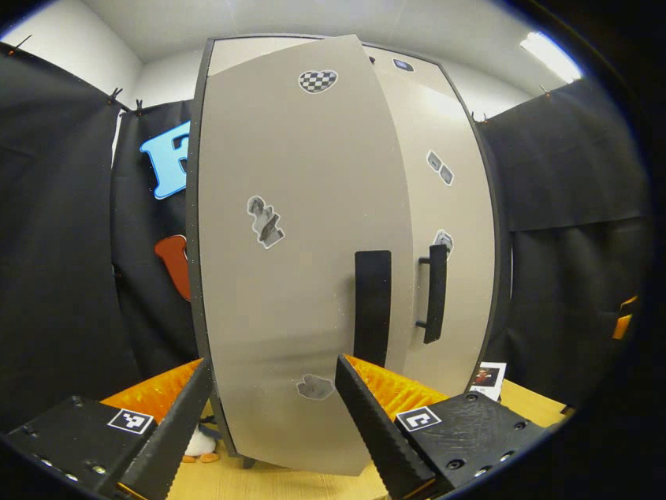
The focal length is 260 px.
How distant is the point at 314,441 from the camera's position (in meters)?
0.275

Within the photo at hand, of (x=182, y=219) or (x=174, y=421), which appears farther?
(x=182, y=219)

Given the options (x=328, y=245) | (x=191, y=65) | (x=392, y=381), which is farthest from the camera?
(x=191, y=65)

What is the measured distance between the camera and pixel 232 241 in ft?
0.900

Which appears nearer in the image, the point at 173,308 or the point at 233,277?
the point at 233,277

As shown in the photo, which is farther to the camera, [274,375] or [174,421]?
[274,375]

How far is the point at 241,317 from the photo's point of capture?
273mm

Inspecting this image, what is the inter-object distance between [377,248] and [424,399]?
189 mm

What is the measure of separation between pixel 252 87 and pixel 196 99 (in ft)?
0.330

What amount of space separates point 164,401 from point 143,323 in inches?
38.91

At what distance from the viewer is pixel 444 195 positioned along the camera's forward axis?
31.7cm

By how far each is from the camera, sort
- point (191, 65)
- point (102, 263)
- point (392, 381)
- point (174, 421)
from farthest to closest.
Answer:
point (191, 65), point (102, 263), point (392, 381), point (174, 421)

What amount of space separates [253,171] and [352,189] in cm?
11.5

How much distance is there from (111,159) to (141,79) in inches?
40.94

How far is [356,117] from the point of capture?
0.847 feet

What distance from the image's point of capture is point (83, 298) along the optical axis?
1.633 ft

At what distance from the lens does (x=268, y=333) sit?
10.71 inches

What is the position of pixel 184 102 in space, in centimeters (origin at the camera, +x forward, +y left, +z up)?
(75.8, 57.4, 71.7)

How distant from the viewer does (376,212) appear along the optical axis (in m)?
0.263

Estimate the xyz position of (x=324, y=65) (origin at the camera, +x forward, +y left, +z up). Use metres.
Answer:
(0.255, -0.007, 0.279)

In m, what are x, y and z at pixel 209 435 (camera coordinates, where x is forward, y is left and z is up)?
(0.422, 0.276, -0.545)

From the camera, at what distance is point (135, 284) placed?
0.741m

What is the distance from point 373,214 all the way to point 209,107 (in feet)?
0.905
